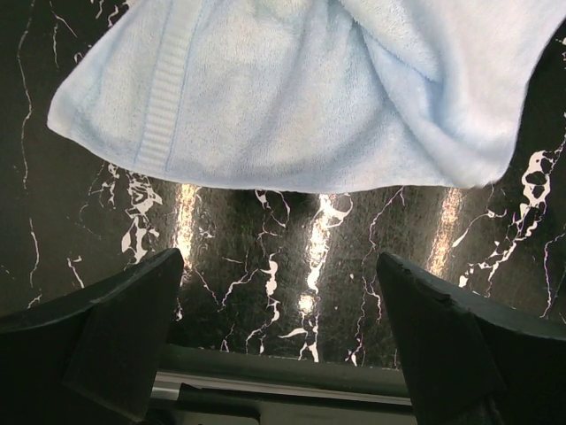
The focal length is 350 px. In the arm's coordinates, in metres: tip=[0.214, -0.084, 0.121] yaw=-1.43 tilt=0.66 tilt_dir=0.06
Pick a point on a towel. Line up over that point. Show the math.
Towel: at (327, 96)
Going straight down, the gripper lands at: (271, 209)
Gap right in the image: about 0.038 m
Gap up in the image: about 0.082 m
Image right, in the arm's axes = (cos(yaw), sin(yaw)) = (cos(-1.43), sin(-1.43)) = (0.140, -0.990)
Image up, in the arm's axes = (-sin(yaw), cos(yaw)) = (0.990, 0.140)
Move = gap right * image right + gap up * image up = 0.038 * (0.140, -0.990) + 0.082 * (0.990, 0.140) = (0.087, -0.026) m
New position = tip + move = (0.214, -0.084) + (0.087, -0.026) = (0.301, -0.110) m
Distance to move = sqrt(0.087^2 + (-0.026)^2) = 0.091 m
Lined up before the move (within 0.02 m)? 0.091 >= 0.02, so no
